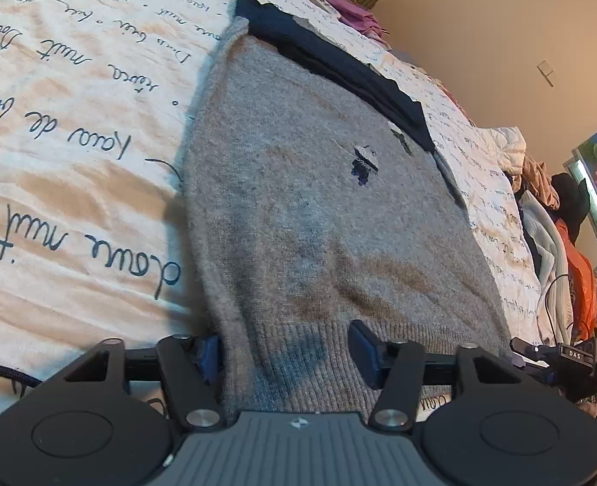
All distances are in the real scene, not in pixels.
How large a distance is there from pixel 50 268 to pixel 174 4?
0.309m

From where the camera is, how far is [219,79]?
0.228 metres

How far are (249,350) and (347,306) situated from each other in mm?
74

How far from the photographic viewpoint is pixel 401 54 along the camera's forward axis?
132.5 cm

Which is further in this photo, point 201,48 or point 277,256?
point 201,48

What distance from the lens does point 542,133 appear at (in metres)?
1.590

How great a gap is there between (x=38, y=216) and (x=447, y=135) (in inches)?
29.12

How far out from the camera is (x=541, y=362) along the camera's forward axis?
0.290 meters

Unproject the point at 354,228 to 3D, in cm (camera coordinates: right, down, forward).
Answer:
(4.2, -1.0, 23.7)

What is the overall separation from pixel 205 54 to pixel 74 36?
12.0 cm

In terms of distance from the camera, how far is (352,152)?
0.306 m

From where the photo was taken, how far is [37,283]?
0.318 feet

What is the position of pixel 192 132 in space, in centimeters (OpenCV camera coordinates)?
(-6.6, -6.9, 18.4)

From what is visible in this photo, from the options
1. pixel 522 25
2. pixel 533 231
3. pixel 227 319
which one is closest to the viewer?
pixel 227 319

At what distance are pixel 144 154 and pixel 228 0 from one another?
0.340m

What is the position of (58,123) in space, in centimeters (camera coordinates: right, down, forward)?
(-13.0, -6.6, 13.0)

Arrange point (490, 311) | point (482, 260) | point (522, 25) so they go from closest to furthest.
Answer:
point (490, 311) < point (482, 260) < point (522, 25)

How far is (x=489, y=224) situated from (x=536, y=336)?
0.247m

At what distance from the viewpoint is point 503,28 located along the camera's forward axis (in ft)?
4.648

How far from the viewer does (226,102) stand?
22.3cm

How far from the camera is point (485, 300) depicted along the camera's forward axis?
33.6 cm

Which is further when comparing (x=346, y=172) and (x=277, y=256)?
(x=346, y=172)
